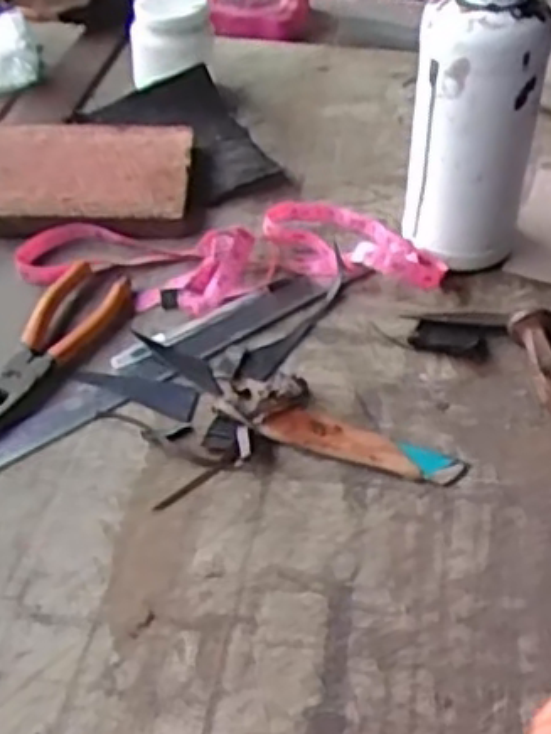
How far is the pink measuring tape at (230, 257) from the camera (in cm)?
71.8
